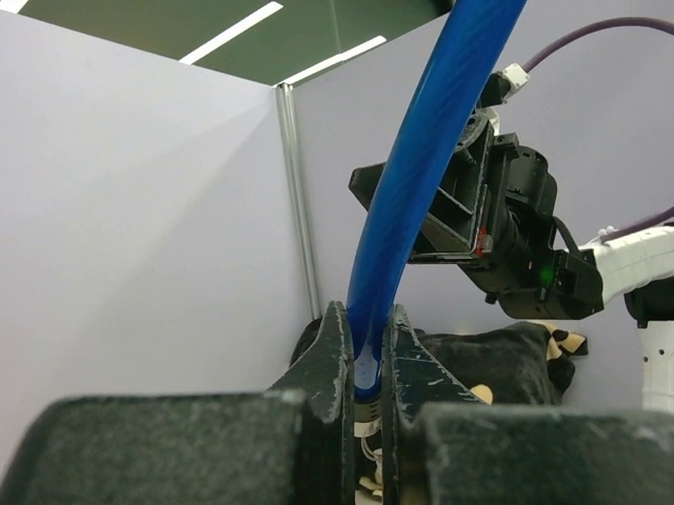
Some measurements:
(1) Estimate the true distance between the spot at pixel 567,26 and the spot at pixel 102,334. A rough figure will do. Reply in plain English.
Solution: The straight-line distance between the spot at pixel 567,26 and the spot at pixel 102,334 is 970 millimetres.
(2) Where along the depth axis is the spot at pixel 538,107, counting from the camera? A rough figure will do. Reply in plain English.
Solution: From where the picture was taken, the spot at pixel 538,107 is about 814 millimetres away.
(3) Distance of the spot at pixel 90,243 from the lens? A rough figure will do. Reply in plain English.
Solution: The camera sees the spot at pixel 90,243 at a depth of 810 millimetres.
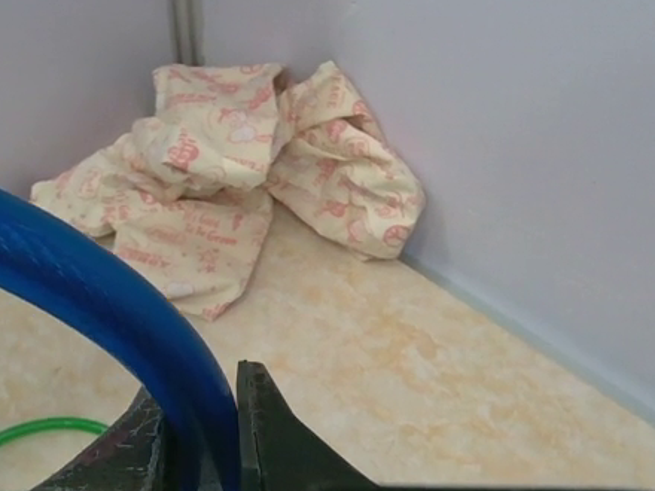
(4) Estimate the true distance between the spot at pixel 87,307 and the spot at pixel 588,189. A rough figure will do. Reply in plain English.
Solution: The straight-line distance between the spot at pixel 87,307 and the spot at pixel 588,189 is 605 millimetres.
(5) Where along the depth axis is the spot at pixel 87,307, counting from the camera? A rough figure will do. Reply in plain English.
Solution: From where the picture was taken, the spot at pixel 87,307 is about 85 millimetres away.
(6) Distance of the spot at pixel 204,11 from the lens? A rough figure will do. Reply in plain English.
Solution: The camera sees the spot at pixel 204,11 at a depth of 860 millimetres.
